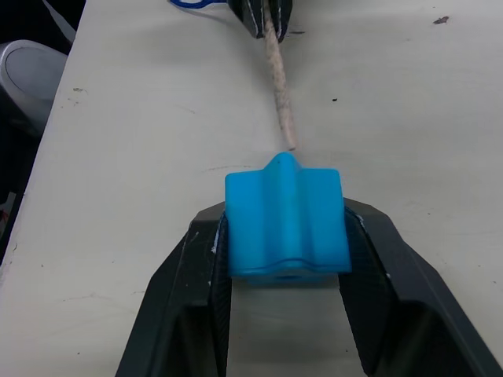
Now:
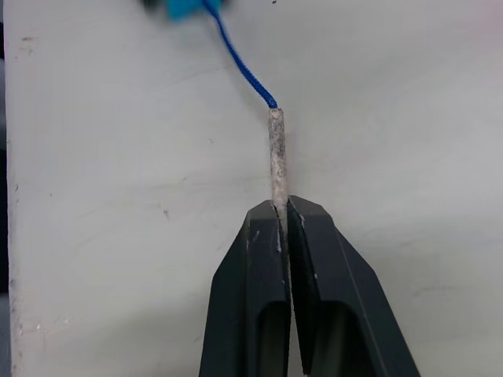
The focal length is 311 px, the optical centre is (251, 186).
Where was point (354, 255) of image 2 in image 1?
on the gripper
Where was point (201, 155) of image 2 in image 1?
hidden
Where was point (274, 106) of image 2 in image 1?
moved
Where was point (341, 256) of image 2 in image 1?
on the gripper
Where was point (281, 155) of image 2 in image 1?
moved
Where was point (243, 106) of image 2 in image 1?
hidden
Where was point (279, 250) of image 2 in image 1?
on the gripper
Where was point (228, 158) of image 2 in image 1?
hidden
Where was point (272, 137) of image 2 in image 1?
moved
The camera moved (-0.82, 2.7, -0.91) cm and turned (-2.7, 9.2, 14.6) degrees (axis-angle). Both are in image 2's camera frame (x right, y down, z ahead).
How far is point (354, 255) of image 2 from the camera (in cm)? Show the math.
In image 1: it moves with the camera, so can't triangulate
Depth by eye ≈ 7.0 cm
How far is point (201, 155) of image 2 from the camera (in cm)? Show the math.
In image 1: hidden, so can't triangulate
Depth by eye ≈ 11.3 cm
